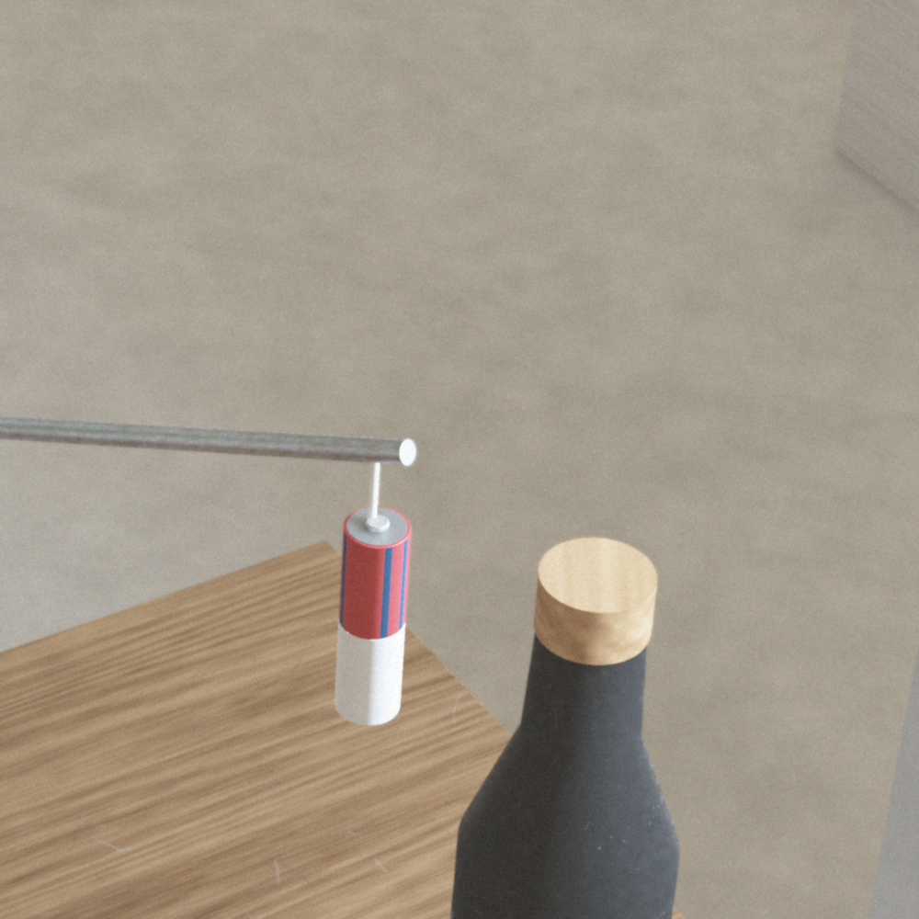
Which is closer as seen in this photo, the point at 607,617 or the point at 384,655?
the point at 384,655

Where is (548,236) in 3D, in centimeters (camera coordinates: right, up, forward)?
(7.9, 19.9, 296.9)

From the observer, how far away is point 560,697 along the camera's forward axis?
84.2 cm

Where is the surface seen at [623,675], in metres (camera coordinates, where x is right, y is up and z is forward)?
(0.041, -0.054, 0.838)

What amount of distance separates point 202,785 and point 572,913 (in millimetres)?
264

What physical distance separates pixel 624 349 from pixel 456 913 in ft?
6.416

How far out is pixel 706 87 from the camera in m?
3.196

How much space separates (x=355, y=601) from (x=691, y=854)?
166.4cm

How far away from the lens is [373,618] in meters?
0.706

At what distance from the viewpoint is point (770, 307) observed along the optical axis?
9.511 feet

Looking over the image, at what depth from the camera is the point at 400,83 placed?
316.9cm

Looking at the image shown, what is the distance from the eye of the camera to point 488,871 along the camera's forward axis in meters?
0.872

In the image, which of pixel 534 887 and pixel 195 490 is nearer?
pixel 534 887

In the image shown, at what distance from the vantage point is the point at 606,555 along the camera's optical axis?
84.1 cm

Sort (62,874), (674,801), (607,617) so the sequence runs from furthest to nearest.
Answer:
(674,801) > (62,874) > (607,617)

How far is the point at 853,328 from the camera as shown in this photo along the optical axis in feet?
9.449

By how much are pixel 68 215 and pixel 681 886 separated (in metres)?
0.960
